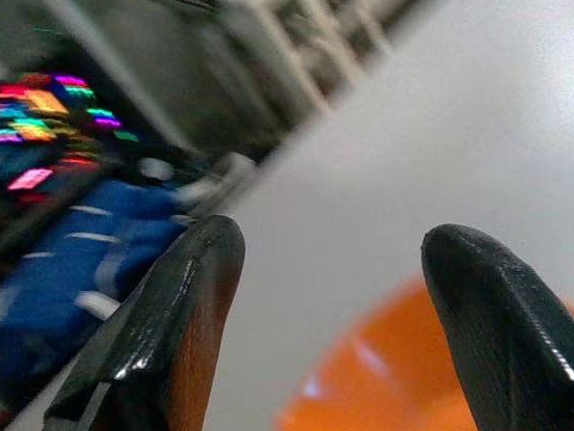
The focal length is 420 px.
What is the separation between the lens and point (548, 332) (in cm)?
6.1

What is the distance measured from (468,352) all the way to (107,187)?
0.78 metres

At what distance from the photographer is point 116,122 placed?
103.8 cm

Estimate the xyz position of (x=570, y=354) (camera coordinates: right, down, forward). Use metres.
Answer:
(0.040, 0.019, 0.058)

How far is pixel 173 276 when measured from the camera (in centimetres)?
7.2

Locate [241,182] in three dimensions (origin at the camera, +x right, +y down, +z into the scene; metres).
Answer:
(-0.084, -0.061, 0.781)

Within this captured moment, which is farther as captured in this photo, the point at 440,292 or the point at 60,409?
the point at 440,292

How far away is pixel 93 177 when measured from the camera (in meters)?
0.92

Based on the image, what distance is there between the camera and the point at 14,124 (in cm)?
96.3

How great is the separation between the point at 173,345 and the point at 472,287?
2.12 inches

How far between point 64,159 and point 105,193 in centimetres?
35.3

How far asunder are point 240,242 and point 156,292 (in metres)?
0.04

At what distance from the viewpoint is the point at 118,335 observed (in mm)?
62

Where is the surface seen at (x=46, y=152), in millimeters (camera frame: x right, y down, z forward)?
(-566, -149, 1001)

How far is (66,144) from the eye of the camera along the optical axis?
40.04 inches

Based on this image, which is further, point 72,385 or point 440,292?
point 440,292

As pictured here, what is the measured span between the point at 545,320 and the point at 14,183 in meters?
1.14

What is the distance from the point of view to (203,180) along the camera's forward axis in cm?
81.2

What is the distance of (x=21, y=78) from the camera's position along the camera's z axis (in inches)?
36.94

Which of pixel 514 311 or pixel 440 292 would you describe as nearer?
pixel 514 311

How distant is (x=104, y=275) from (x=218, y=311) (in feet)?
1.98
